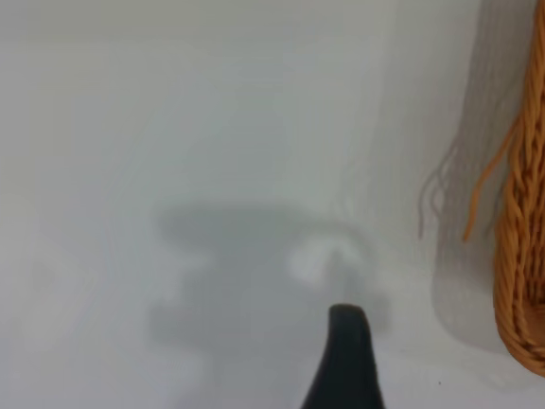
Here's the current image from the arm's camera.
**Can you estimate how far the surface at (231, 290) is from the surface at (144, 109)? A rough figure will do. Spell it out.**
fourteen centimetres

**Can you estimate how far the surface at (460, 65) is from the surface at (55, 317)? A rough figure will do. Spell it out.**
thirty-four centimetres

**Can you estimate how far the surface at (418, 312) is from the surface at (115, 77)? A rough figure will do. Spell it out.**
twenty-seven centimetres

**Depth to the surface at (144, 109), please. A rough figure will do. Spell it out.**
forty-two centimetres

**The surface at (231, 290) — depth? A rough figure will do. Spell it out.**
forty centimetres

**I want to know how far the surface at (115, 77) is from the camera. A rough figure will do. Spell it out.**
forty-two centimetres

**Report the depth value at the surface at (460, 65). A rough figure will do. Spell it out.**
forty-two centimetres

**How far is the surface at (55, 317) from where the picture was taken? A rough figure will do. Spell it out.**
forty-one centimetres

